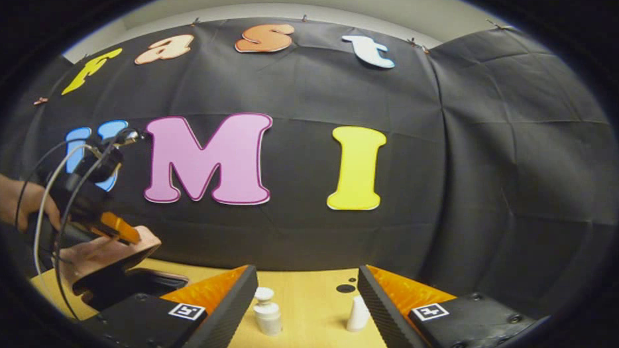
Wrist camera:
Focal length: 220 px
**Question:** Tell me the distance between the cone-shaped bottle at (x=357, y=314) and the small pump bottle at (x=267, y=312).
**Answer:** Going straight from the cone-shaped bottle at (x=357, y=314) to the small pump bottle at (x=267, y=312) covers 177 millimetres.

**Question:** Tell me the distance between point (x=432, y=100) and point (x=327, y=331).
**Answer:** Going straight from point (x=432, y=100) to point (x=327, y=331) covers 936 millimetres.

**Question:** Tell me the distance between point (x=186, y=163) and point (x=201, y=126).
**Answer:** Going straight from point (x=186, y=163) to point (x=201, y=126) covers 123 millimetres.

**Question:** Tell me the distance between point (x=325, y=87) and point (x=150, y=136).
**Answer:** Going straight from point (x=325, y=87) to point (x=150, y=136) covers 560 millimetres.

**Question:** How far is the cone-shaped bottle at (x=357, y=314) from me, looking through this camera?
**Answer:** The z-distance from the camera to the cone-shaped bottle at (x=357, y=314) is 319 millimetres.

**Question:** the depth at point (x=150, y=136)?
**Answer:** Measured from the camera, point (x=150, y=136) is 492 millimetres away.

